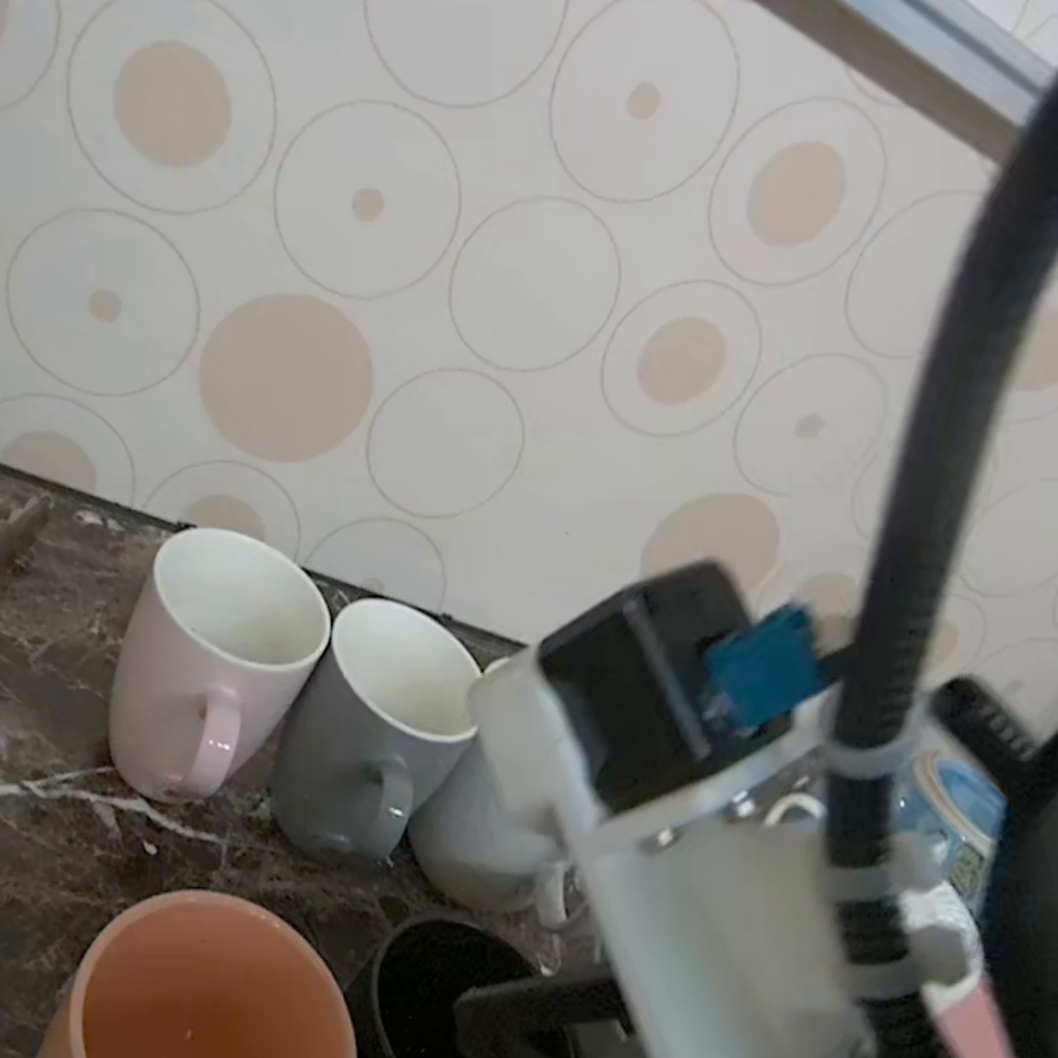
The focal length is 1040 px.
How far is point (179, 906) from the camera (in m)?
0.34
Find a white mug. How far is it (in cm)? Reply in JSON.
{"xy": [199, 718], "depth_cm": 43.0}
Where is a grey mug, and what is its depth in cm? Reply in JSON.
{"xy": [375, 738], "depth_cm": 44.3}
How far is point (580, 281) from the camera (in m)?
0.62
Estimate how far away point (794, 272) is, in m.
0.64
